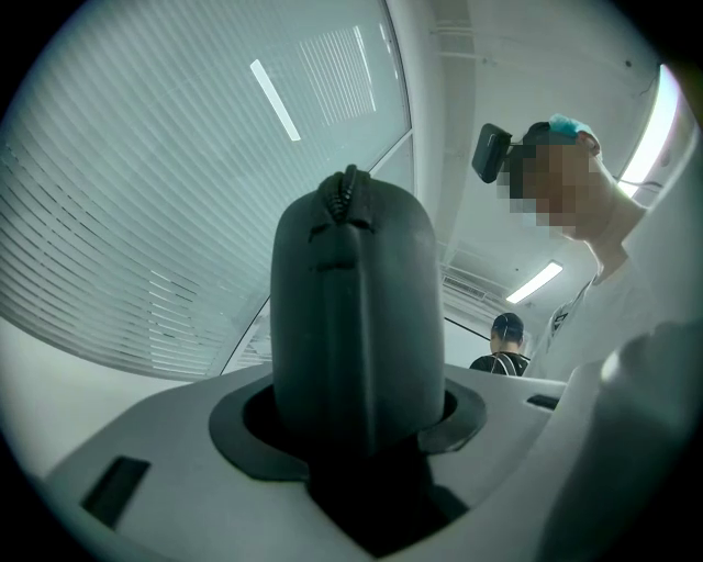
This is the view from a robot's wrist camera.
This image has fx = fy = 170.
So how much further back is pixel x=442, y=206 than pixel x=215, y=165, then?
~209.7 centimeters
How much further from the lens than pixel x=325, y=153 is pixel x=484, y=220?
~155.0 centimeters
How much distance separates the camera from pixel x=319, y=128?
~40.6 centimeters
From this vantage point, how far off is pixel x=270, y=166?
~35.9 centimeters
How far does the camera sit from pixel x=211, y=243?
~32.5 centimeters
Between pixel x=270, y=166 and pixel x=325, y=153, what's the distance?
~20.9 centimeters
